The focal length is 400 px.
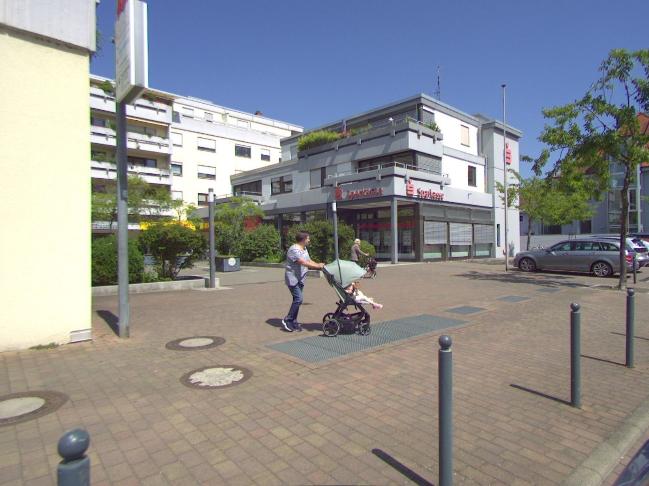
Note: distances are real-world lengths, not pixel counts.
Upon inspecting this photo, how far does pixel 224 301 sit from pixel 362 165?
61.3 ft

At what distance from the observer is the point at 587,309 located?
26.9 ft

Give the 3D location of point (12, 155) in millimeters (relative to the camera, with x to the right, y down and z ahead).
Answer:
(-3895, -1061, 5180)

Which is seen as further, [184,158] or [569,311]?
[184,158]

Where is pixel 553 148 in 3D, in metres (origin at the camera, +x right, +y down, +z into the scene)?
(7.20, -2.86, 12.38)

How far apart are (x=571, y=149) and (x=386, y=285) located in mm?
7067

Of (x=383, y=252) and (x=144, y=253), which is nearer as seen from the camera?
(x=144, y=253)

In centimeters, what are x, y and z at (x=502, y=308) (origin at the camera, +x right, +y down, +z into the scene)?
(374, 132, 832)

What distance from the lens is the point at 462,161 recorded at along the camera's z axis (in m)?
26.1

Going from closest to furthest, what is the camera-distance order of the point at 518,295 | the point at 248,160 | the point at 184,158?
the point at 518,295 < the point at 184,158 < the point at 248,160

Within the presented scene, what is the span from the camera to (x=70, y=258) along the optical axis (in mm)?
5570

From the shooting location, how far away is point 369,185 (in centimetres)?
2175

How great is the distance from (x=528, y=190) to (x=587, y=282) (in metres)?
7.33

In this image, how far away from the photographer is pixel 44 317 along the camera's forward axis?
5.38 meters

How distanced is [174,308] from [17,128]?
169 inches

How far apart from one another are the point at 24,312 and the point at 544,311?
8.72m

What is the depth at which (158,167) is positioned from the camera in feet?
120

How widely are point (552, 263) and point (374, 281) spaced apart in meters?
8.24

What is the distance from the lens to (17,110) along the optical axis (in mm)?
5204

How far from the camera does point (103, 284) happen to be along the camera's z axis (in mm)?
11767

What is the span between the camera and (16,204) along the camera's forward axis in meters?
5.21

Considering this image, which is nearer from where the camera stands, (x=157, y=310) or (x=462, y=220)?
(x=157, y=310)

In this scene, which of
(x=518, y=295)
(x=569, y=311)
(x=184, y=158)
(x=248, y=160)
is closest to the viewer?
(x=569, y=311)
